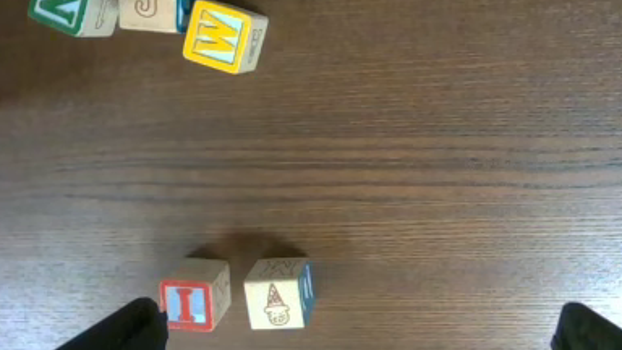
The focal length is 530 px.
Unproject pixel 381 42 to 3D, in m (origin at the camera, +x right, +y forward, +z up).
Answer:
(0.038, 0.276, 0.071)

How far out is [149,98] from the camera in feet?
1.015

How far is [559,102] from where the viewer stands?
26.6 cm

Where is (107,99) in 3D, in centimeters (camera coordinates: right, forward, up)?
(-11.8, 31.5, 4.5)

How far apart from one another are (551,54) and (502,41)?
0.086ft

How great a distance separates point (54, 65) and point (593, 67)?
11.89 inches

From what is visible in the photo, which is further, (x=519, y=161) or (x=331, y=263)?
(x=331, y=263)

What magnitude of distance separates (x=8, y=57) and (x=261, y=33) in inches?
6.18

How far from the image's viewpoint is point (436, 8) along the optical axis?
0.872ft

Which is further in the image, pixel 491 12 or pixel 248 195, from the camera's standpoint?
pixel 248 195

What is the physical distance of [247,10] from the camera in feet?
0.936

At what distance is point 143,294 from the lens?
1.130 feet

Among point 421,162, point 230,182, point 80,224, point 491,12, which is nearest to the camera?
point 491,12

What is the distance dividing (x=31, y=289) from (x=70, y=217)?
0.195 ft

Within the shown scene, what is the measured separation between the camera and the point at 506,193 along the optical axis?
284 mm

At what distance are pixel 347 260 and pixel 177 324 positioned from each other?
10.1 cm

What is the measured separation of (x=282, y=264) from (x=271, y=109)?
89mm

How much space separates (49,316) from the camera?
0.362 meters

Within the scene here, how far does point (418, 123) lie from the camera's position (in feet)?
0.929

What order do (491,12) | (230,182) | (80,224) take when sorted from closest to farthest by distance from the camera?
1. (491,12)
2. (230,182)
3. (80,224)

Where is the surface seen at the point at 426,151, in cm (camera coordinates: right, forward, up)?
(6.4, 28.6, 1.3)

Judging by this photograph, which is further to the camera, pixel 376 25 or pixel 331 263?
pixel 331 263

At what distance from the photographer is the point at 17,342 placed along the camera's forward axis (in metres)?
0.372
